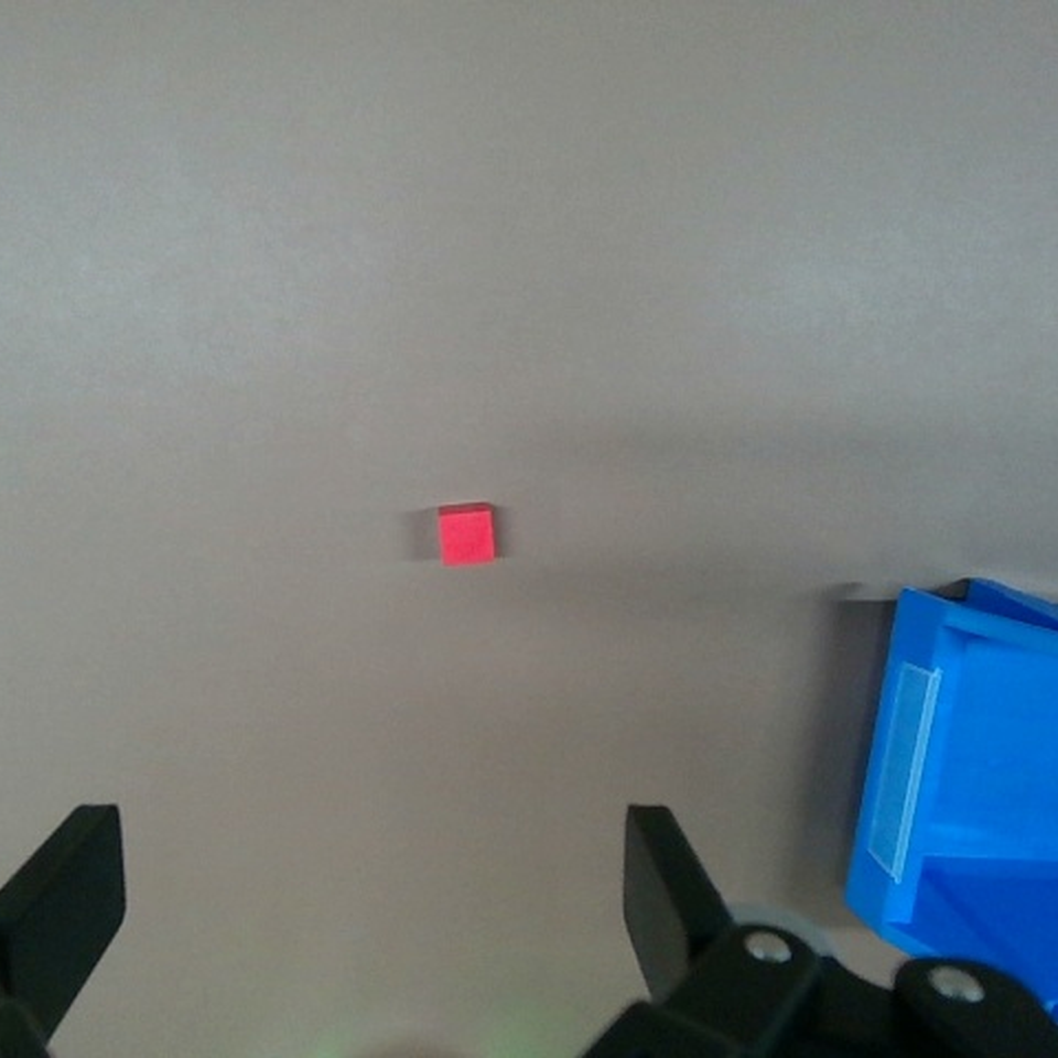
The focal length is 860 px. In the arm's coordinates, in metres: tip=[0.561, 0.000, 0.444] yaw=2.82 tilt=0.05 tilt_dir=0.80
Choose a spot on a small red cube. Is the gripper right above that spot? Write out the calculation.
Small red cube: at (463, 523)
Where the gripper would land: (430, 542)
Error right in the image ≈ 0.023 m
Error up in the image ≈ 0.015 m
Image right, in the arm's axes = (cos(yaw), sin(yaw)) = (cos(2.82), sin(2.82)) = (-0.949, 0.316)
Image up, in the arm's axes = (-sin(yaw), cos(yaw)) = (-0.316, -0.949)
Move = error right * image right + error up * image up = 0.023 * (-0.949, 0.316) + 0.015 * (-0.316, -0.949) = (-0.027, -0.007) m
Goal = tip + move = (0.561, 0.000) + (-0.027, -0.007) = (0.534, -0.007) m
Distance to move = sqrt((-0.027)^2 + (-0.007)^2) = 0.028 m
Lined up (within 0.02 m)? 0.028 >= 0.02, so no
